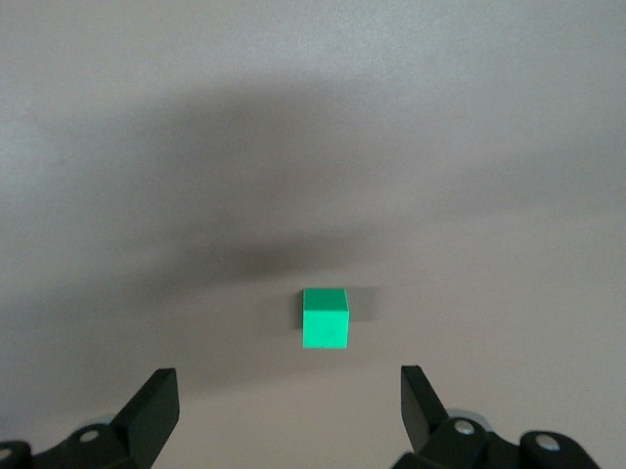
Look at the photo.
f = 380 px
Looking at this photo, what's the depth of the green cube at (326, 319)?
a. 62.7 cm b. 134.0 cm c. 286.3 cm d. 29.3 cm
d
Measure the sideways offset of the green cube at (326, 319) from the jaws.
a. right: 2.0 cm b. left: 2.0 cm
a
